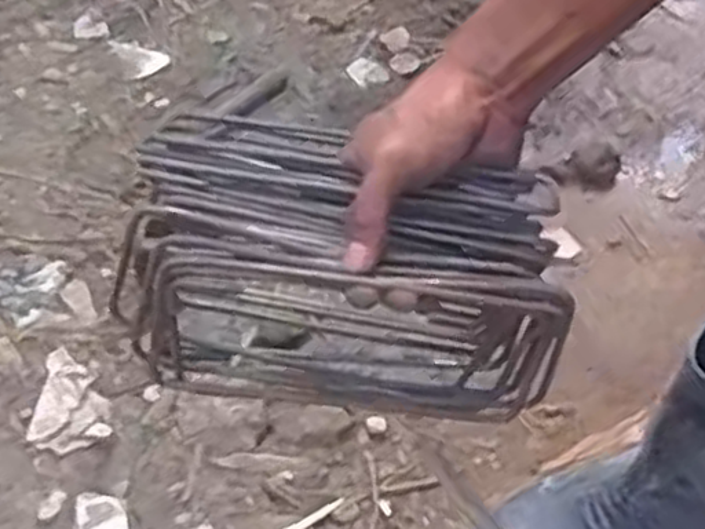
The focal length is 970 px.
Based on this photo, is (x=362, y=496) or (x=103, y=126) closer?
(x=362, y=496)

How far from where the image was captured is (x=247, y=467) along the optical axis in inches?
31.07

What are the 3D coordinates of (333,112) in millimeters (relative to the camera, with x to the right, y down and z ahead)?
(-21, -169, 1077)

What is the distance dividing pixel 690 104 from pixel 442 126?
775mm

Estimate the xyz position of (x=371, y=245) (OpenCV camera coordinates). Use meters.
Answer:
(0.009, -0.009, 0.453)

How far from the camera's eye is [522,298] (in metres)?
0.470

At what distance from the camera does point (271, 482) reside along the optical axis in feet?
2.575

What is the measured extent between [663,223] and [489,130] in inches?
23.43

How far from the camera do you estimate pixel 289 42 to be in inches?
44.68

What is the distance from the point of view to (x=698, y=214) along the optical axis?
1017 millimetres

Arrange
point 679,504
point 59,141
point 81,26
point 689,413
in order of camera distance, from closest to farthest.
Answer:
point 689,413 → point 679,504 → point 59,141 → point 81,26

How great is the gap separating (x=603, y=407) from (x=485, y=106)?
45.9cm

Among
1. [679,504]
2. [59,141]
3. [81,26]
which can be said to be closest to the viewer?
[679,504]

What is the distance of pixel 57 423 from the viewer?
2.612 ft

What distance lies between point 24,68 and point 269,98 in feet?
0.911

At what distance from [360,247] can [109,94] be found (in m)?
0.687

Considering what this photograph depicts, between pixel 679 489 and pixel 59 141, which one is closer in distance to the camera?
pixel 679 489

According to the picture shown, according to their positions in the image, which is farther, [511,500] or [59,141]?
[59,141]

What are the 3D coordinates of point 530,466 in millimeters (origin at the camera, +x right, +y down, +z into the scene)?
(149, 169, 812)

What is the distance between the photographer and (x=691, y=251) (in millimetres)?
975

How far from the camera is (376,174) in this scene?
1.484 feet

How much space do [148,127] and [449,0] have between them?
41.6cm

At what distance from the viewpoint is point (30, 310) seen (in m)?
0.864
